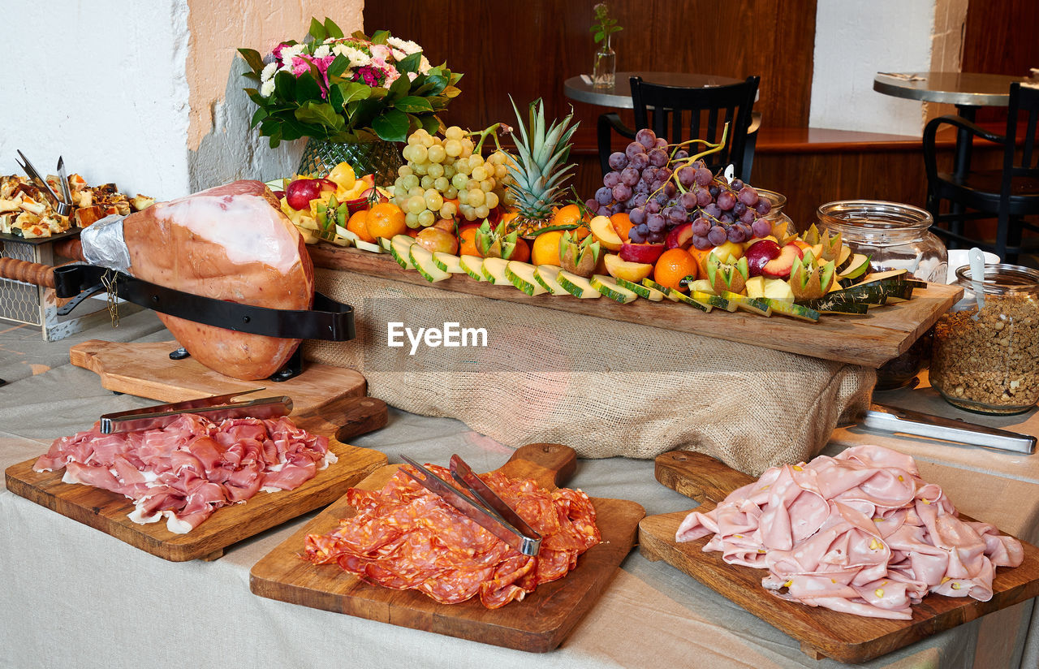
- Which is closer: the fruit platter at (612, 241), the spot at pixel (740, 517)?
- The spot at pixel (740, 517)
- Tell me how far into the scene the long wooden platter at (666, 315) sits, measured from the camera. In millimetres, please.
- 1687 mm
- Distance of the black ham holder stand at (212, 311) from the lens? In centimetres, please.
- 183.3 cm
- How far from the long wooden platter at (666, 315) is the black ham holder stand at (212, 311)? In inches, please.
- 24.1 in
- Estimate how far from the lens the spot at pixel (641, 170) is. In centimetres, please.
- 175.4 cm
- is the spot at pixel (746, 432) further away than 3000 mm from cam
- No
